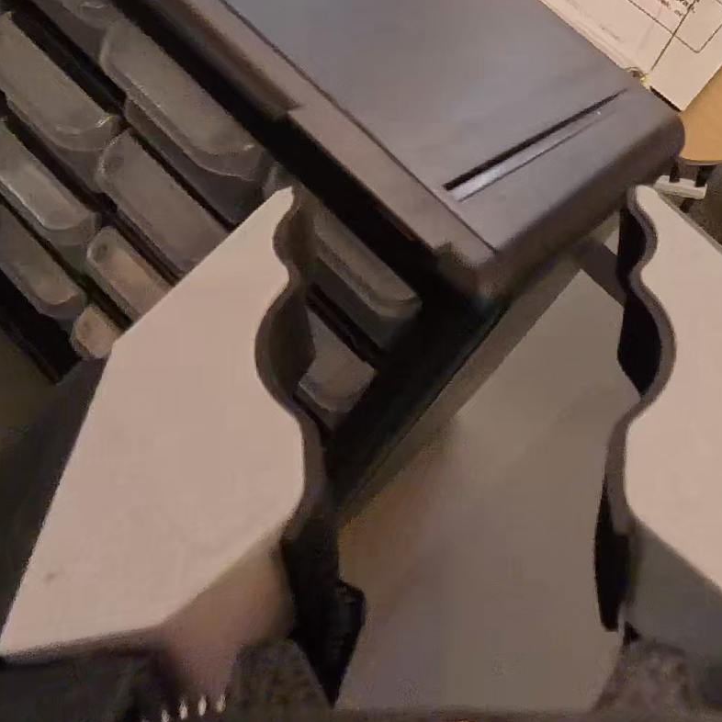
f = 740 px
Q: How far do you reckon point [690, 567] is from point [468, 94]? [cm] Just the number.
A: 17.4
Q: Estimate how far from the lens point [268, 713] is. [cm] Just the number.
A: 5.8
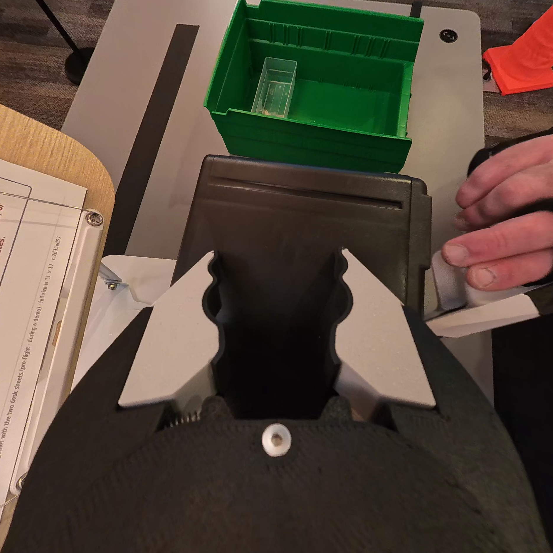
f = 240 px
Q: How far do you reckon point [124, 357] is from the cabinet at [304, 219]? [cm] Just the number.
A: 12.3
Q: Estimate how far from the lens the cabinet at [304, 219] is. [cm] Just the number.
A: 15.6
